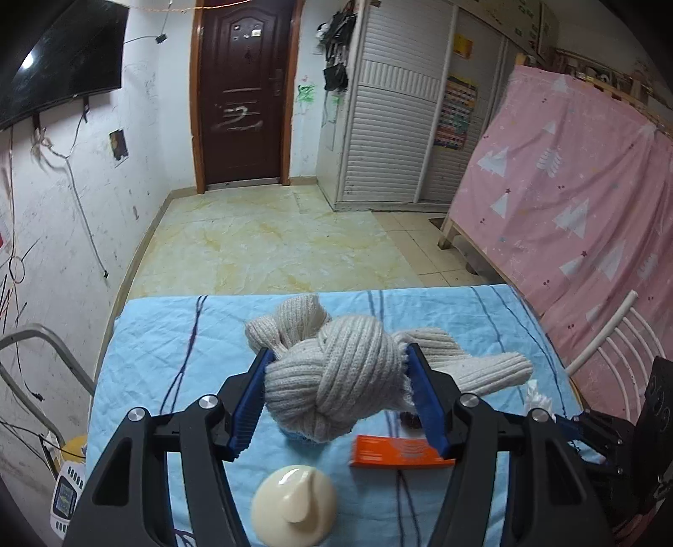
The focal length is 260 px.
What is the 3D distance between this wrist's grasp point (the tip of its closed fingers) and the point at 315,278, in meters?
1.316

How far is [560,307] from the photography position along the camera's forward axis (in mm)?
934

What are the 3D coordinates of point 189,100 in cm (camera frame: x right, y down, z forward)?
(-123.6, -154.8, 145.3)

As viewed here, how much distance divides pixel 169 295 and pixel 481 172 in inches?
79.36

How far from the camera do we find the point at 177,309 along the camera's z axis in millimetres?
260

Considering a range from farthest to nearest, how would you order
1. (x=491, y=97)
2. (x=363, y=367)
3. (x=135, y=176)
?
(x=491, y=97) → (x=135, y=176) → (x=363, y=367)

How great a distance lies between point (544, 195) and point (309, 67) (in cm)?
199.7

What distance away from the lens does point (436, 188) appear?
2153 mm

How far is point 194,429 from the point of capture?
59mm

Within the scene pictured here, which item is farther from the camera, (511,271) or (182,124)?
(182,124)

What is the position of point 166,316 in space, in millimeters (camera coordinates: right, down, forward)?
(-197, 34, 249)

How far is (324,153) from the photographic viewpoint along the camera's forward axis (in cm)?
200.6

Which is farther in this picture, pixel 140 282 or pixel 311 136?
pixel 311 136

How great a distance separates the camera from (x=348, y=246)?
5.581 feet

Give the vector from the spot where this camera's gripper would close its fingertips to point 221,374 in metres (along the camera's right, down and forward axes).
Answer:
(-0.110, 0.048, 0.087)

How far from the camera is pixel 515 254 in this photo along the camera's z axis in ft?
3.946

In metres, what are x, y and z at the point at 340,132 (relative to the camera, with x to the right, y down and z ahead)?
(0.021, -1.107, 1.622)

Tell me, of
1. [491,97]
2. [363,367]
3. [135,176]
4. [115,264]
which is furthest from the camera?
[491,97]

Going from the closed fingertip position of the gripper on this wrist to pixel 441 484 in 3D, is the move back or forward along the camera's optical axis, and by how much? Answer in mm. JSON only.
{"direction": "forward", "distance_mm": 31}

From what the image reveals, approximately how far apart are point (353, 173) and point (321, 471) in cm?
195.2

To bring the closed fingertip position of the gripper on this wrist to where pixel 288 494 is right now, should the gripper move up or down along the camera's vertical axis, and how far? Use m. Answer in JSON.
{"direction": "down", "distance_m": 0.106}

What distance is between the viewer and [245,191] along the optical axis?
7.091 ft

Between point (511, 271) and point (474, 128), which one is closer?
point (511, 271)

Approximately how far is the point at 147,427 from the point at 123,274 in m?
1.593

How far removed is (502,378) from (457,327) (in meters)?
0.193

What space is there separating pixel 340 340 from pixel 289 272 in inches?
54.63

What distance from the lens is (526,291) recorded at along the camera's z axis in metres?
1.132
